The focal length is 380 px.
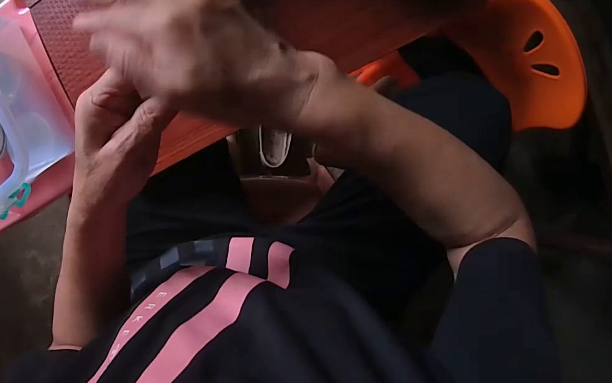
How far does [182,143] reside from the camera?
0.434 metres

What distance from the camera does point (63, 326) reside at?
300 mm

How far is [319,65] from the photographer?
0.223m

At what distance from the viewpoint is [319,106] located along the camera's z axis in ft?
0.706

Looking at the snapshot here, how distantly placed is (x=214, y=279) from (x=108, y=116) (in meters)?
0.168

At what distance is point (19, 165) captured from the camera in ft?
1.156

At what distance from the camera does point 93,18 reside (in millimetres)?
186

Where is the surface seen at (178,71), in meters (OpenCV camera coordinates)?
(-0.063, -0.062, 0.181)

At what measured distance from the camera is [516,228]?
10.65 inches

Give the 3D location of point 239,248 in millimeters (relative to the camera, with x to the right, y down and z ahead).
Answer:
(-73, 64, 419)

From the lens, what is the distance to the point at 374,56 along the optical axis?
0.436 m

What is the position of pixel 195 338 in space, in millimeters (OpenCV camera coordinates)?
(-74, 106, 250)

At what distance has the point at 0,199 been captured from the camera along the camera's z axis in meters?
0.358

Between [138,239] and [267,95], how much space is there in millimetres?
363

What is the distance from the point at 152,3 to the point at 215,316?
0.732 feet
